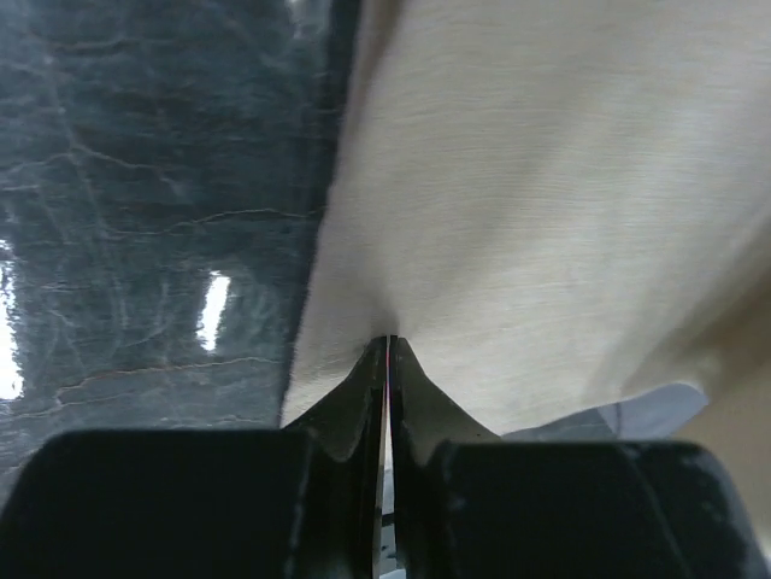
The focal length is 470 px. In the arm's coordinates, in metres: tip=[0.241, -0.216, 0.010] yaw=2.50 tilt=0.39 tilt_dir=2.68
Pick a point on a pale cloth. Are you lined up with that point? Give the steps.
Pale cloth: pixel (549, 211)
Going straight down, the gripper lands at: (381, 338)
Error right in the image ≈ 0.053 m
Error up in the image ≈ 0.036 m
Image right, in the arm's axes = (cos(yaw), sin(yaw)) = (cos(2.50), sin(2.50)) = (-0.801, 0.598)
Image up, in the arm's axes = (-sin(yaw), cos(yaw)) = (-0.598, -0.801)
Move = error right * image right + error up * image up = 0.053 * (-0.801, 0.598) + 0.036 * (-0.598, -0.801) = (-0.064, 0.003) m
Goal = tip + move = (0.241, -0.216) + (-0.064, 0.003) = (0.177, -0.213) m
Distance to move = sqrt((-0.064)^2 + 0.003^2) = 0.064 m
Lined up (within 0.02 m)? 0.064 >= 0.02, so no
